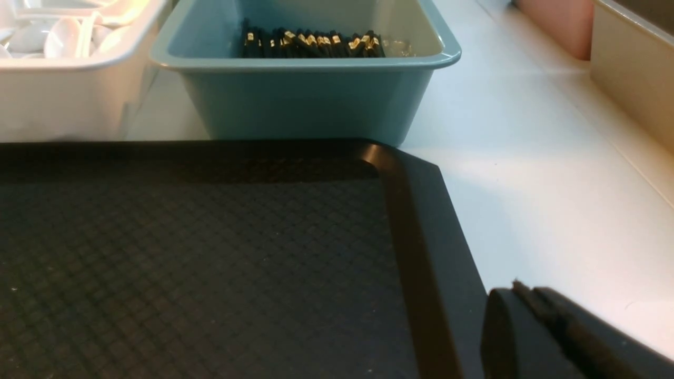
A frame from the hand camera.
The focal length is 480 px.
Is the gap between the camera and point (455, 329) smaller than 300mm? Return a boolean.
true
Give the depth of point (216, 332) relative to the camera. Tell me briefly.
Maybe 265mm.
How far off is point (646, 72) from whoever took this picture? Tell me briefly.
It's about 435mm away.
